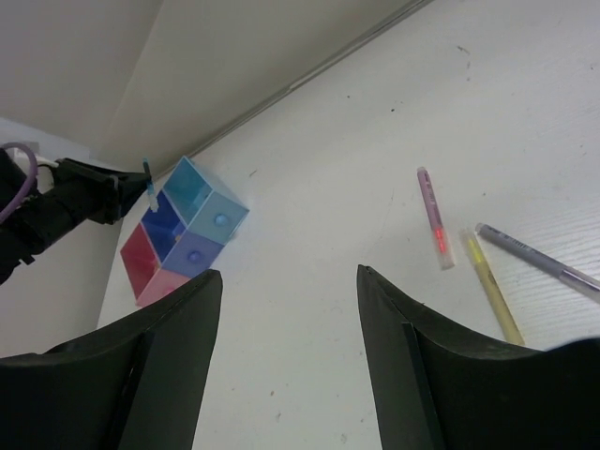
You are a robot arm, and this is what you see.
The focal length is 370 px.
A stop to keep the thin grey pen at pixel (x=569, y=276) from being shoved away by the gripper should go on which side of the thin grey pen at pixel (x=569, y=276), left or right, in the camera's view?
right
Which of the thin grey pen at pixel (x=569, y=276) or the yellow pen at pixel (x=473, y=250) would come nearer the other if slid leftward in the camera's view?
the thin grey pen
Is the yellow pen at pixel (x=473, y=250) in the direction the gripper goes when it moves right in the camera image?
yes
